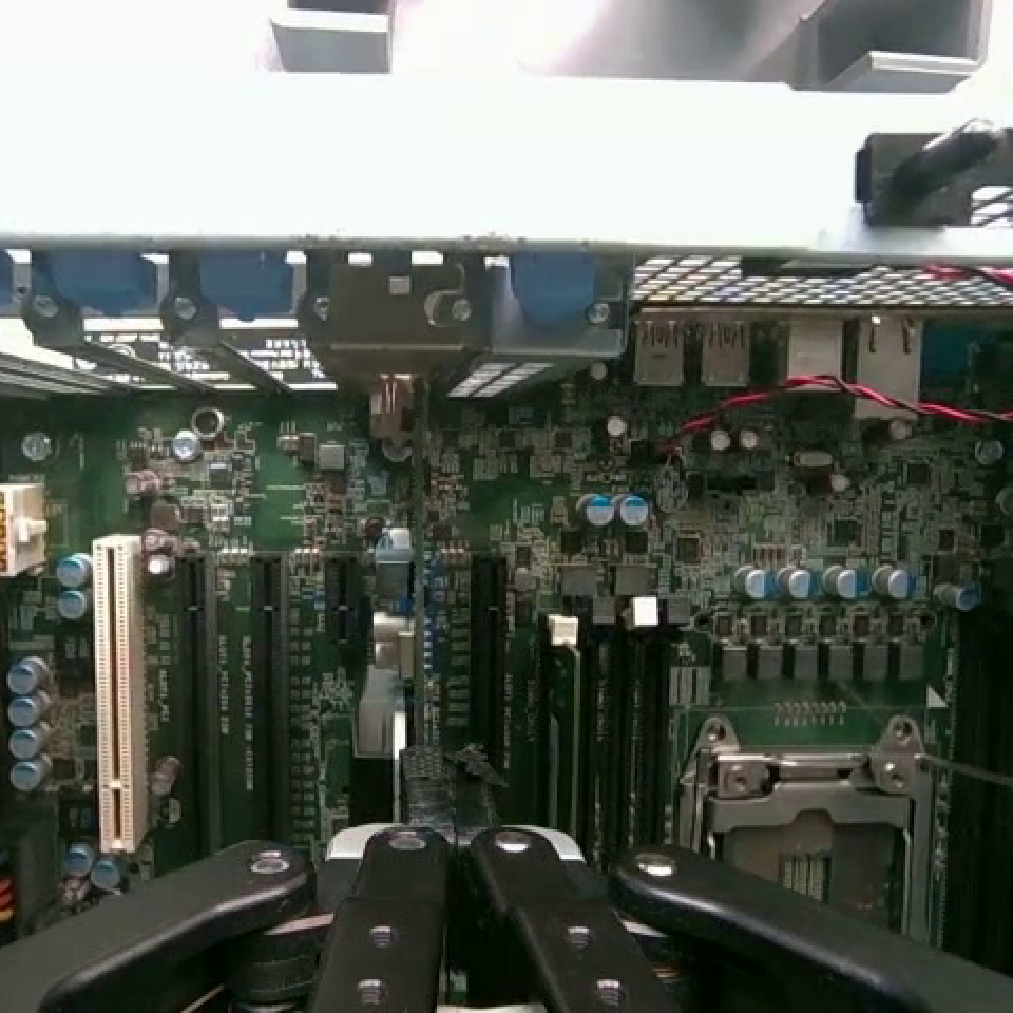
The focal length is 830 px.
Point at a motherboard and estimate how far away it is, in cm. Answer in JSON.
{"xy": [667, 613], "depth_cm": 22.0}
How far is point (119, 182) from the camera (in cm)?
8.1
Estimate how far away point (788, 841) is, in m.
0.242
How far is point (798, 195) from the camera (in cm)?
8.3
